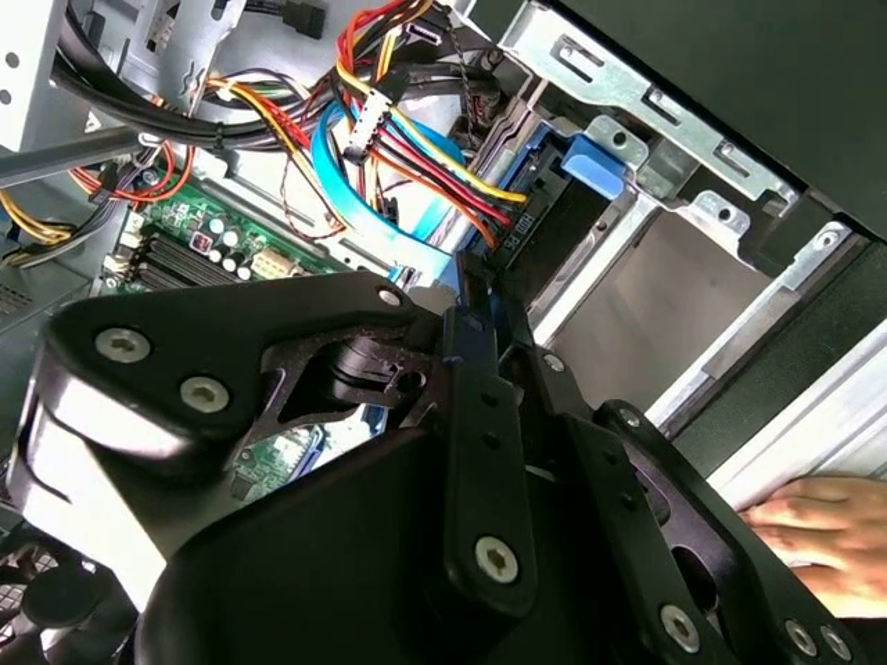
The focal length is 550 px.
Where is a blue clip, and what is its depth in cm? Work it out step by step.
Pixel: (589, 162)
Opposite edges: (569, 150), (624, 186)
Size in pixels = √((624 - 569)² + (186 - 150)²) = 66 px
Actual size ≈ 1.7 cm
Distance from the camera = focal length · actual size / size in pixels = 550 · 1.7 / 66 = 14.2 cm
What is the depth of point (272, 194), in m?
0.304
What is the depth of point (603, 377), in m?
0.252
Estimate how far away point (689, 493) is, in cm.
10.5
